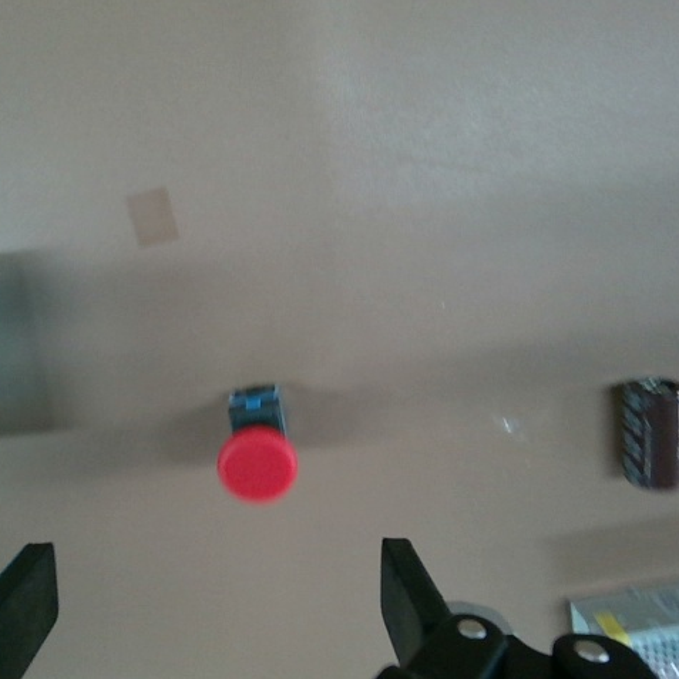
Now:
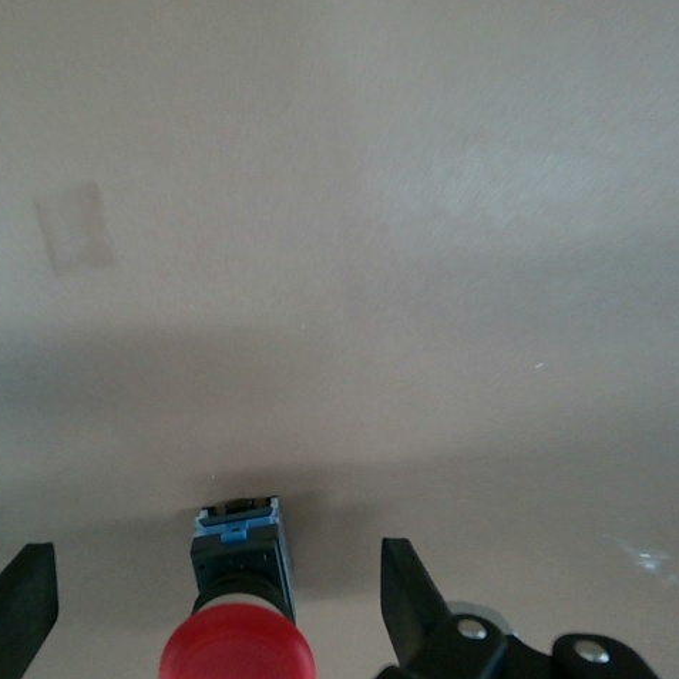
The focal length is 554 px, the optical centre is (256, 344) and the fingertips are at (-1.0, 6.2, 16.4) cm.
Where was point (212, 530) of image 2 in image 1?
[239, 402]
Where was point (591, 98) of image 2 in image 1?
[483, 135]
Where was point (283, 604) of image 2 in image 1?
[283, 438]
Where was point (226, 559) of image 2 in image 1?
[249, 418]
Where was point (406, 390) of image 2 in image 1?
[360, 320]
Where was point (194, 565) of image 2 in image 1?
[231, 418]
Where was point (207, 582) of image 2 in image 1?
[239, 427]
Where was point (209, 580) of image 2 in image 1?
[240, 426]
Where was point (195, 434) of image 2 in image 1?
[228, 346]
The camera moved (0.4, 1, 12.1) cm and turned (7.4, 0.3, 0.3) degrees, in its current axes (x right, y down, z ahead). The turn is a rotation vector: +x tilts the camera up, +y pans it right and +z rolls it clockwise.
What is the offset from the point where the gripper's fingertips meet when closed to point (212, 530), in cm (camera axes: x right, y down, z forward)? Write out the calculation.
In image 1: (239, 402)
Lens distortion: small
With the camera's turn undone = (239, 402) rotated by (-7.4, -0.3, -0.3) degrees = (236, 476)
Parallax in y = 476 - 530 = -54 px
Pixels from centre = 476 - 344 = 132 px
Depth = (focal length × move down - pixels from centre × move ahead) / parallax = (554 × 1 - 132 × 12.1) / (-54) = (554 - 1597.2) / (-54) = -1043.2 / (-54) = 19.3 cm
Right of the camera = (x - centre x) × depth / focal length = (212 - 256) × 19.3 / 554 = -1.5 cm
Down from the camera = (y - centre y) × depth / focal length = (530 - 344) × 19.3 / 554 = 6.5 cm
Offset = (right, down, depth) - fingertips = (-1.5, 6.5, 19.3) - (-1.0, 6.2, 16.4) = (-0.5, 0.3, 2.9) cm
Between the fingers? no
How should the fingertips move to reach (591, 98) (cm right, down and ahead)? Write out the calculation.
In image 1: (483, 135)
Lens distortion: small
With the camera's turn undone = (483, 135) rotated by (-7.4, -0.3, -0.3) degrees = (470, 213)
Parallax in x = 470 - 591 = -121 px
Pixels from centre = 470 - 256 = 214 px
Depth = (focal length × move right - pixels from centre × move ahead) / parallax = (554 × 0.4 - 214 × 12.1) / (-121) = (221.6 - 2589.4) / (-121) = -2367.8 / (-121) = 19.6 cm
Right of the camera ≈ 12.0 cm
Down from the camera ≈ -8.8 cm
Offset = (right, down, depth) - fingertips = (12.0, -8.8, 19.6) - (-1.0, 6.2, 16.4) = (13.0, -15.0, 3.2) cm
Between the fingers? no
